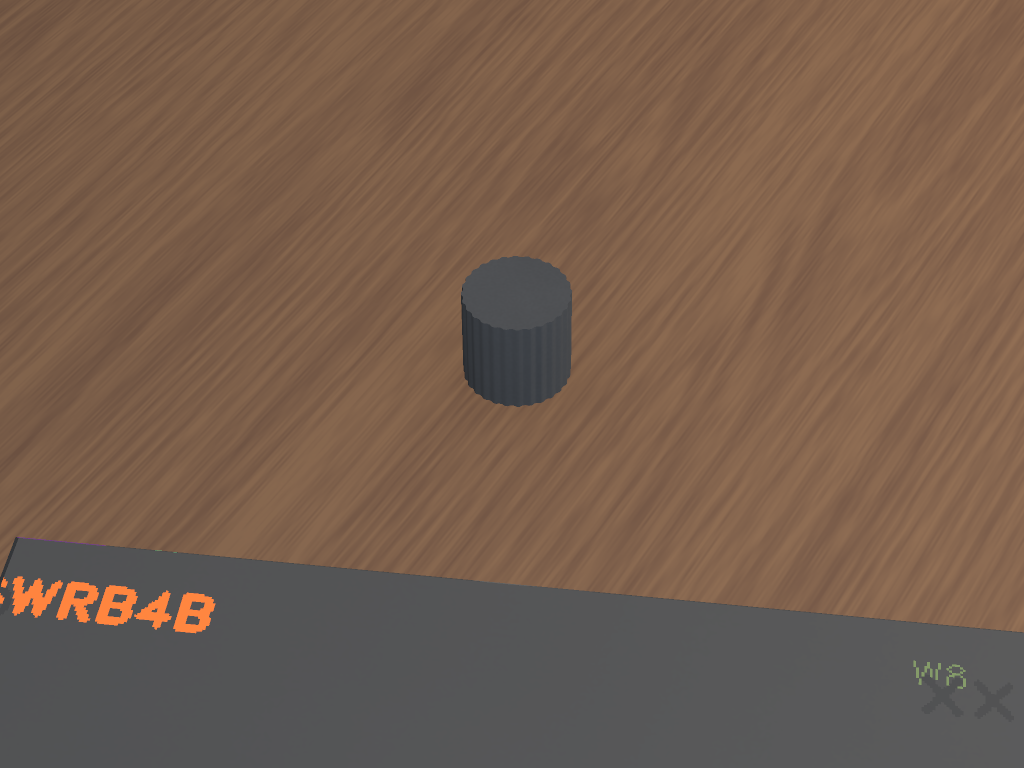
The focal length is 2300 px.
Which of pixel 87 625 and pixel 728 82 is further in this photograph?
pixel 728 82

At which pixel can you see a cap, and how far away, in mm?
(516, 330), 536 mm

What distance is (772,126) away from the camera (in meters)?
0.63

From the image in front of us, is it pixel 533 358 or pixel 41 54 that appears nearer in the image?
pixel 533 358

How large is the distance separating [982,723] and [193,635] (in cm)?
10.0

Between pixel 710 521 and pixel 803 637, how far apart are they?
0.23m

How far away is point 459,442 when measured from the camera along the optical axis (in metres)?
0.55

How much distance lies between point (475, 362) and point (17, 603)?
10.19 inches

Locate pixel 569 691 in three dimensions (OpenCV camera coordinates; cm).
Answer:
(0.7, 3.9, 28.8)

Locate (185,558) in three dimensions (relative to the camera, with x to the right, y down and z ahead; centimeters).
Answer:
(-4.3, 2.3, 30.4)

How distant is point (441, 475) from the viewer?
538mm

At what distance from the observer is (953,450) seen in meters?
0.54

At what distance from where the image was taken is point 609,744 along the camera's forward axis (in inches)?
11.10

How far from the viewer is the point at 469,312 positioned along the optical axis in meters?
0.54

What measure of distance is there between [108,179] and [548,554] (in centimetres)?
17.8

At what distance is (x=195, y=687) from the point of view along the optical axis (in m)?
0.29

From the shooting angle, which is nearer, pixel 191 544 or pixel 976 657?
pixel 976 657

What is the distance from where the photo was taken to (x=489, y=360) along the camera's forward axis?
1.791ft
